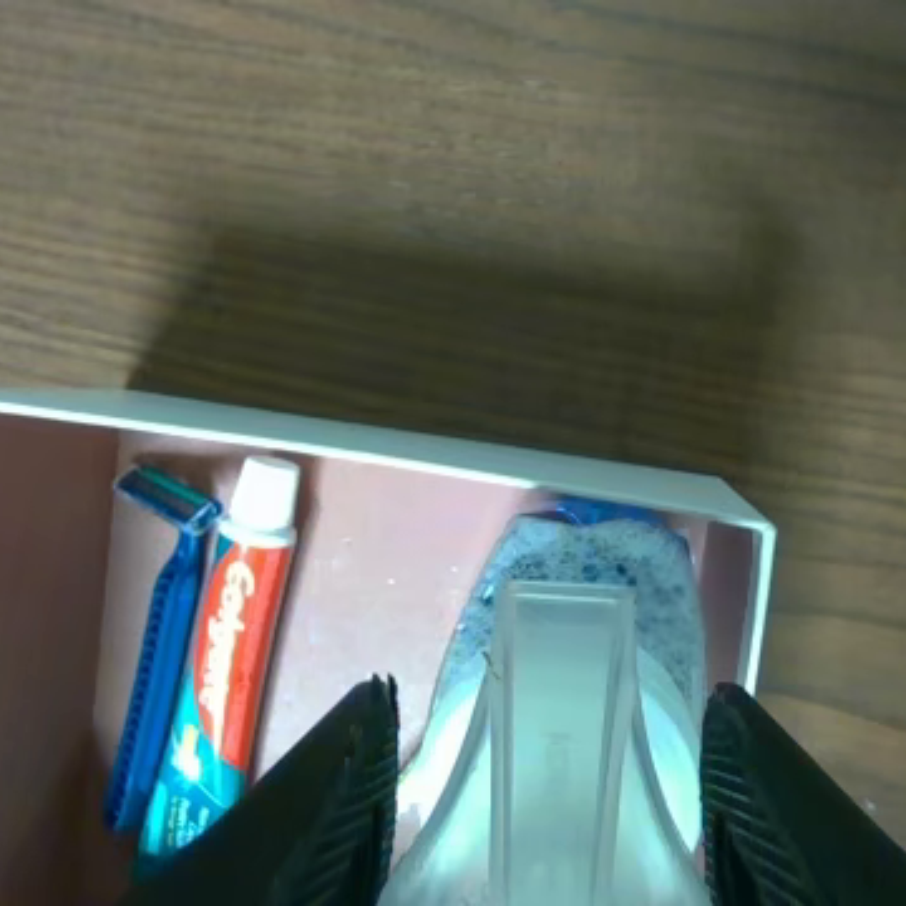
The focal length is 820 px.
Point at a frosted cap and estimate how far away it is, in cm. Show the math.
Position in the image: (268, 481)
Opposite edges: (237, 488), (296, 500)
Span in the image = sqrt((296 - 237)^2 + (500 - 488)^2) = 60 px
Physical span ≈ 1.8 cm
Depth = focal length * physical span / span in the image = 820 * 1.8 / 60 = 24.6 cm
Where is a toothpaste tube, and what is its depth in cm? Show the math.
Position in the image: (200, 783)
Opposite edges: (189, 654), (264, 673)
Span in the image = sqrt((264 - 189)^2 + (673 - 654)^2) = 77 px
Physical span ≈ 2.3 cm
Depth = focal length * physical span / span in the image = 820 * 2.3 / 77 = 24.5 cm
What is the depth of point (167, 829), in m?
0.251
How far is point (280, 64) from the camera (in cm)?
24.7
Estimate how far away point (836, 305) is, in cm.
23.7
